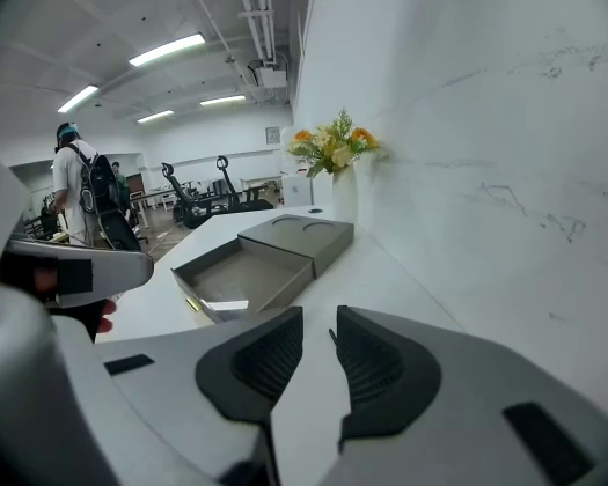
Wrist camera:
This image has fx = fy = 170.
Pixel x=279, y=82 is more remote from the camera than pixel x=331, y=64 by 228.9 centimeters.
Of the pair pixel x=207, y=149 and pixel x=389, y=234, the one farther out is pixel x=207, y=149.
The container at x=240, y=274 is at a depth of 35.4 centimeters.
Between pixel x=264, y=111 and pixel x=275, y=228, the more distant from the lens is pixel x=264, y=111.
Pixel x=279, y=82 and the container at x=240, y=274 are 424.6 centimeters apart.
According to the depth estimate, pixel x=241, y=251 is 43.9 centimeters from the camera.
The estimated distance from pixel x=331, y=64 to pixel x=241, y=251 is 85.6 centimeters.
